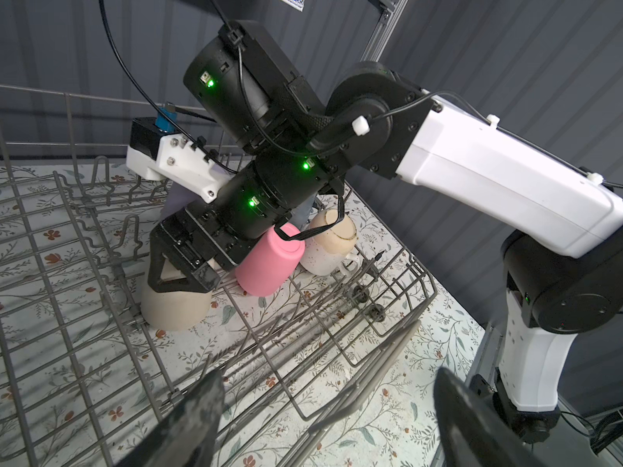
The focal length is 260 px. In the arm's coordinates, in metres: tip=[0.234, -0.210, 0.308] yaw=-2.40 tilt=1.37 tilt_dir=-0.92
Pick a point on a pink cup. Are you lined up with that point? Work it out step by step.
Pink cup: at (267, 266)
Going straight down, the gripper lands: below the image
Error right in the image ≈ -0.006 m
Error up in the image ≈ 0.216 m
Image right, in the arm's axes = (cos(yaw), sin(yaw)) = (cos(-2.40), sin(-2.40)) = (-0.737, -0.675)
Image up, in the arm's axes = (-sin(yaw), cos(yaw)) = (0.675, -0.737)
Move = error right × image right + error up × image up = -0.006 × (-0.737, -0.675) + 0.216 × (0.675, -0.737) = (0.150, -0.155) m
Target = tip + move = (0.234, -0.210) + (0.150, -0.155) = (0.384, -0.365) m
Length of the move = √(0.150² + (-0.155)²) = 0.216 m
Lined up (within 0.02 m)? 0.216 ≥ 0.02, so no
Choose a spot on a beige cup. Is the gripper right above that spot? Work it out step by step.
Beige cup: at (329, 247)
Going straight down, the gripper lands: below the image
Error right in the image ≈ 0.088 m
Error up in the image ≈ 0.291 m
Image right, in the arm's axes = (cos(yaw), sin(yaw)) = (cos(-2.40), sin(-2.40)) = (-0.737, -0.675)
Image up, in the arm's axes = (-sin(yaw), cos(yaw)) = (0.675, -0.737)
Move = error right × image right + error up × image up = 0.088 × (-0.737, -0.675) + 0.291 × (0.675, -0.737) = (0.132, -0.274) m
Target = tip + move = (0.234, -0.210) + (0.132, -0.274) = (0.366, -0.484) m
Length of the move = √(0.132² + (-0.274)²) = 0.304 m
Lined up (within 0.02 m)? 0.304 ≥ 0.02, so no
